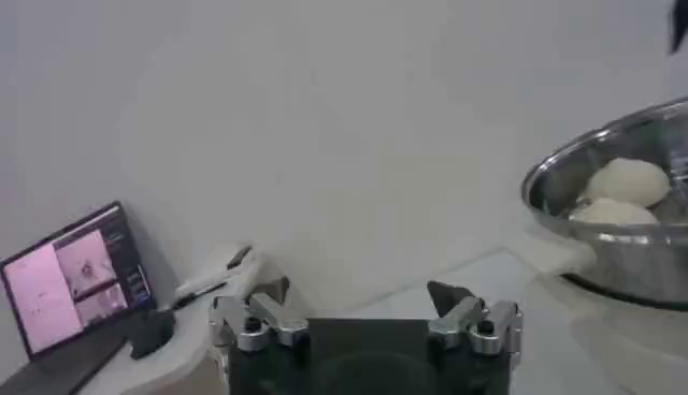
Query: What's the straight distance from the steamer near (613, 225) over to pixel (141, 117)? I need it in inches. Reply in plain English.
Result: Roughly 32.0 in in a straight line.
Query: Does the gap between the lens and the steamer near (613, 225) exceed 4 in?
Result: yes
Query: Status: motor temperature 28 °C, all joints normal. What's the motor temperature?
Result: 28 °C
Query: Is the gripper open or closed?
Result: The gripper is open.
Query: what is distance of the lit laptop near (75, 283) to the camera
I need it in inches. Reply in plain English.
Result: Its depth is about 31.9 in.
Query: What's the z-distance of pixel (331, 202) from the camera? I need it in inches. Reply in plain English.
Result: I'd estimate 29.2 in.
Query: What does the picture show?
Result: A robot gripper faces a pale wall, with a lit laptop on the left and a metal pan holding round white items on the right.
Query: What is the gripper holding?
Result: It isn't holding anything.
